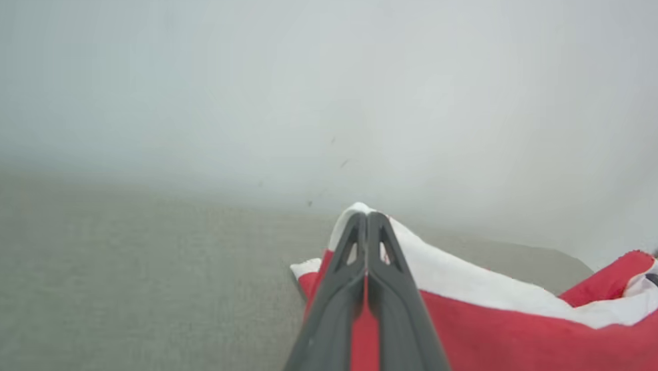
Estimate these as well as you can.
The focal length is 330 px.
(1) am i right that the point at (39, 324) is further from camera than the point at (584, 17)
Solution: no
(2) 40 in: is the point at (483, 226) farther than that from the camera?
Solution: no
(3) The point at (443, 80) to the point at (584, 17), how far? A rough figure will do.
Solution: 10 in
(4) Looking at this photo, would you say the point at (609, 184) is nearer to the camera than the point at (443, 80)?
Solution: no
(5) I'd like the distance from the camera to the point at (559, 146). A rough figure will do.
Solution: 23 in
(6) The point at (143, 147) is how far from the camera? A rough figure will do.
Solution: 18 in
